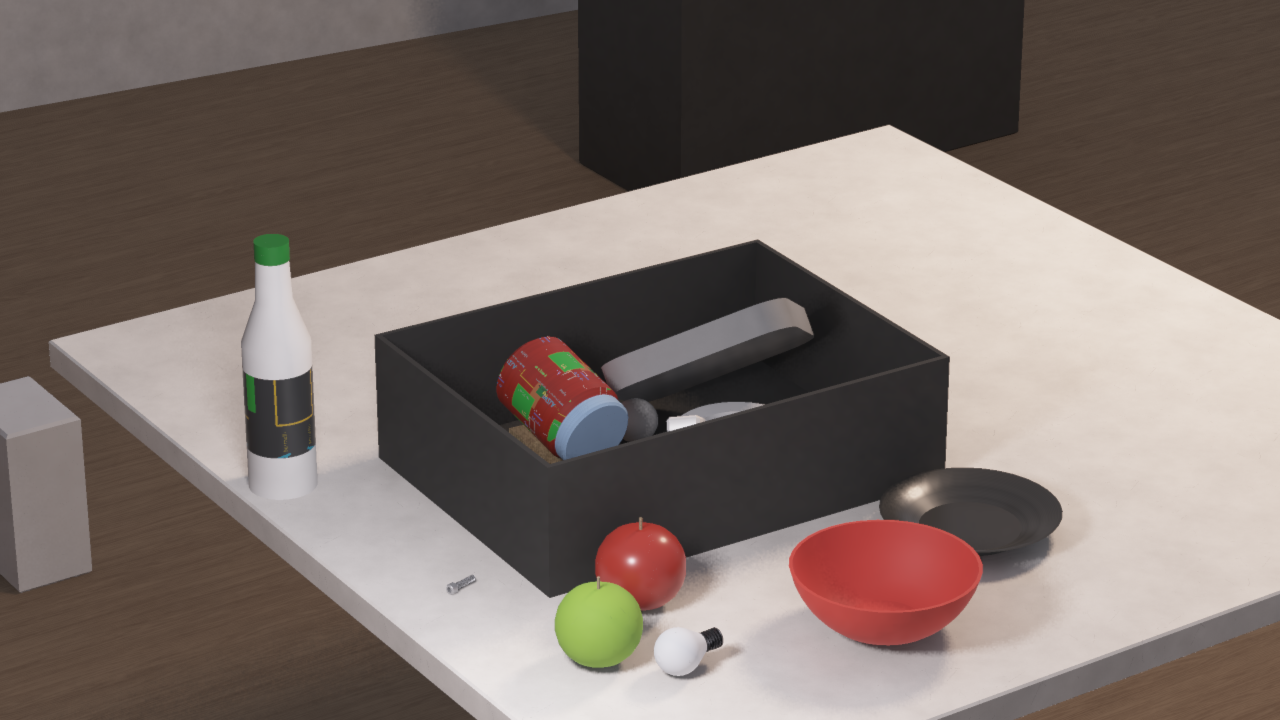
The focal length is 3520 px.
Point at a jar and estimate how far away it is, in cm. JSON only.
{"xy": [561, 399], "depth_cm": 300.4}
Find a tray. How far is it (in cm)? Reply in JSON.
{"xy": [709, 351], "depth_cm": 304.1}
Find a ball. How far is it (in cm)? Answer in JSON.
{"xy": [640, 419], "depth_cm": 311.4}
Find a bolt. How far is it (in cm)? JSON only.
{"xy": [459, 584], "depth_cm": 289.5}
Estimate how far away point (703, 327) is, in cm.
304.3
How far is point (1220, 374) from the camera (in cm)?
327.1
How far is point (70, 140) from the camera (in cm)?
563.3
